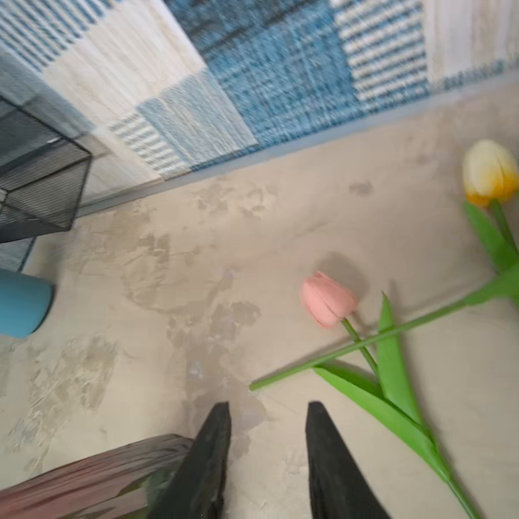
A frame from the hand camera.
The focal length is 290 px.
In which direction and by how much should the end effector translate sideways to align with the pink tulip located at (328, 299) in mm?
right: 49 mm
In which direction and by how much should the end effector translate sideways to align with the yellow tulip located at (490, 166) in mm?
right: 156 mm
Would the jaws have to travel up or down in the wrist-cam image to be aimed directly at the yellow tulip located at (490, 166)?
up
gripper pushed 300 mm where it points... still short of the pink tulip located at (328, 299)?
no
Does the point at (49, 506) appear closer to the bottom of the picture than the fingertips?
yes
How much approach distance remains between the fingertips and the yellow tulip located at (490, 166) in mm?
143 mm
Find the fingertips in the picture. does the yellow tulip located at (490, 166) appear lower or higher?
higher
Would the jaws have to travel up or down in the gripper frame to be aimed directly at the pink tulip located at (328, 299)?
down
